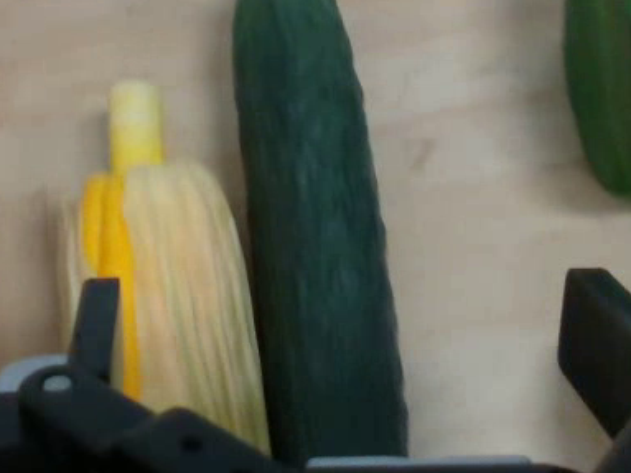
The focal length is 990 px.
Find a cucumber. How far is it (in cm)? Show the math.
Pixel: (325, 310)
Edge pixels: (247, 205), (376, 189)
Size in pixels = sqrt((376 - 247)^2 + (205 - 189)^2) = 130 px
Physical size ≈ 3.6 cm
Depth = focal length * physical size / size in pixels = 990 * 3.6 / 130 = 27.4 cm
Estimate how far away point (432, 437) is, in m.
0.29
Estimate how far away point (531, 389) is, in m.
0.29
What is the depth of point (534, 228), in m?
0.30
